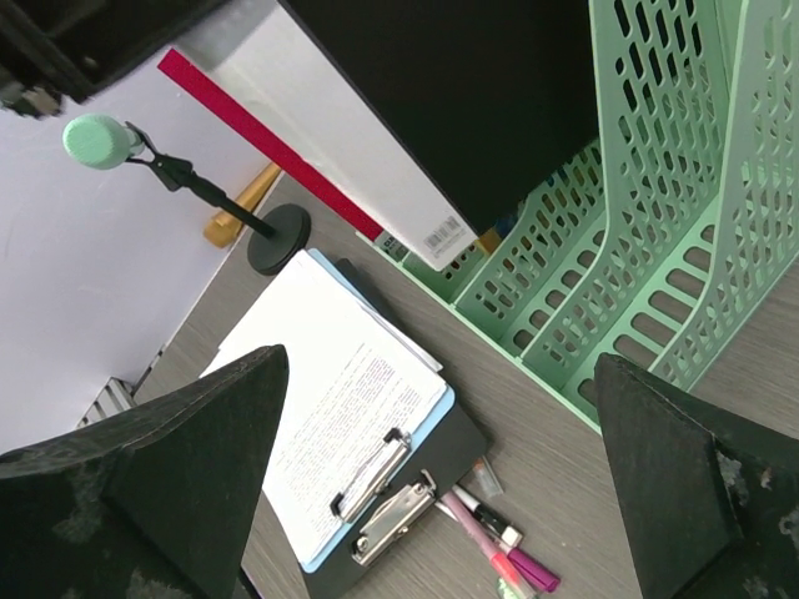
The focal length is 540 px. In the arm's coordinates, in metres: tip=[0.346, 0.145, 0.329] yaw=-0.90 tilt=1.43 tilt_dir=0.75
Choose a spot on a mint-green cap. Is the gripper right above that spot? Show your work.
Mint-green cap: pixel (100, 140)
Spot straight below the gripper: (657, 519)
Error right in the image ~ -0.321 m
Error up in the image ~ 0.266 m
Image right, in the arm's axes = (cos(yaw), sin(yaw)) = (cos(-0.90), sin(-0.90)) = (0.622, -0.783)
Image up, in the arm's axes = (-sin(yaw), cos(yaw)) = (0.783, 0.622)
Move = error right * image right + error up * image up = -0.321 * (0.622, -0.783) + 0.266 * (0.783, 0.622) = (0.009, 0.417) m
Goal = tip + move = (0.346, 0.145) + (0.009, 0.417) = (0.355, 0.562) m
Distance to move = sqrt(0.009**2 + 0.417**2) = 0.417 m
Lined up (within 0.02 m)? 0.417 >= 0.02, so no
